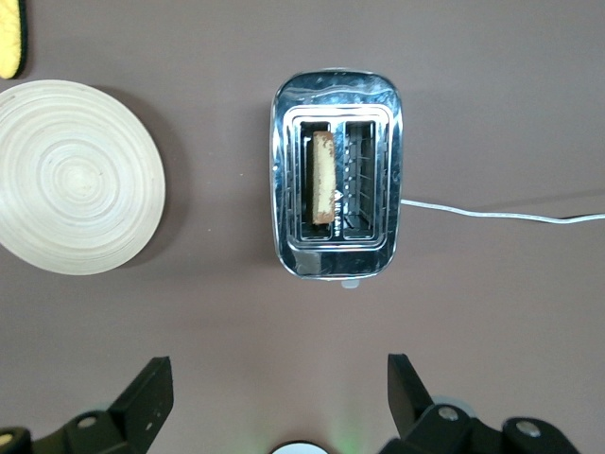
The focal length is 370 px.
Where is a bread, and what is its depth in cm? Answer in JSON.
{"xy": [323, 181], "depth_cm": 38.7}
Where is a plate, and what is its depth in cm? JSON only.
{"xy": [75, 181], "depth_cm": 58.5}
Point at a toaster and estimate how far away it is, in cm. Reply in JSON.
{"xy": [337, 95], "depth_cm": 41.0}
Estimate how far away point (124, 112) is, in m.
0.54
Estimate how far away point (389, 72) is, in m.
0.58
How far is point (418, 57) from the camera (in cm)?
57.4
